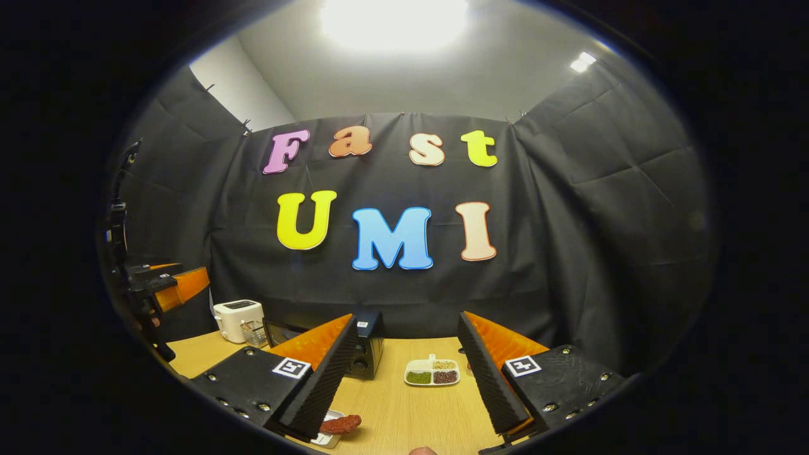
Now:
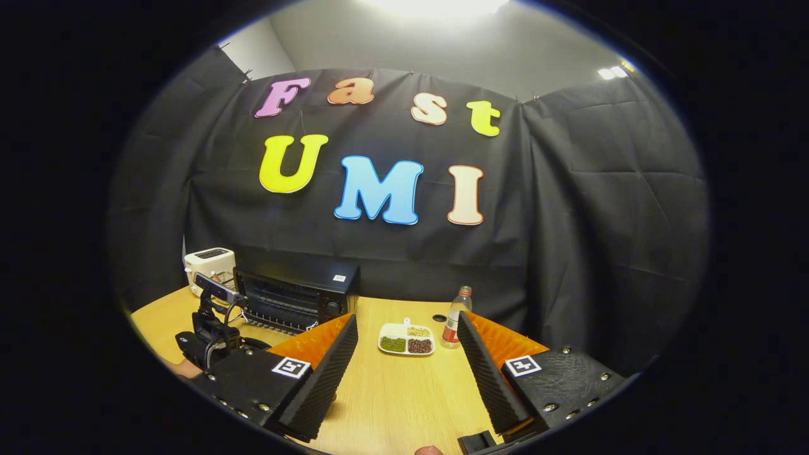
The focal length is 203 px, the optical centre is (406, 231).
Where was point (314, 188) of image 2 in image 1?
[331, 243]
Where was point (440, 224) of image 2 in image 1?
[455, 263]
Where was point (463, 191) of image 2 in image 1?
[473, 228]
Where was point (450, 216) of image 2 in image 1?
[464, 254]
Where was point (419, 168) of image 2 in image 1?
[427, 212]
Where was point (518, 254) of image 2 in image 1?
[537, 278]
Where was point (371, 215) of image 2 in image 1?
[388, 264]
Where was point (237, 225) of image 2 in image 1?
[261, 279]
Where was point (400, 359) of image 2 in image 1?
[426, 390]
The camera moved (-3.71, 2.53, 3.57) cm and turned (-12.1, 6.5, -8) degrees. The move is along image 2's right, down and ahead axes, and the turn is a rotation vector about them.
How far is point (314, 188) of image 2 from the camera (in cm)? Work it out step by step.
In image 1: (331, 243)
Lens distortion: too large to triangulate
Depth: about 75.2 cm
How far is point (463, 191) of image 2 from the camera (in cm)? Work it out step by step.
In image 1: (473, 228)
Lens distortion: small
Corrected for the turn = (473, 228) rotated by (12.1, -6.5, 8) degrees = (452, 193)
Shift in x = 452 - 463 = -11 px
Pixels from centre = 452 - 406 = 46 px
Depth = (focal length * move right - pixels from centre * move ahead) / shift = (203 * (-3.71) - 46 * 3.57) / (-11) = (-753.13 - 164.22) / (-11) = -917.35 / (-11) = 83.4 cm
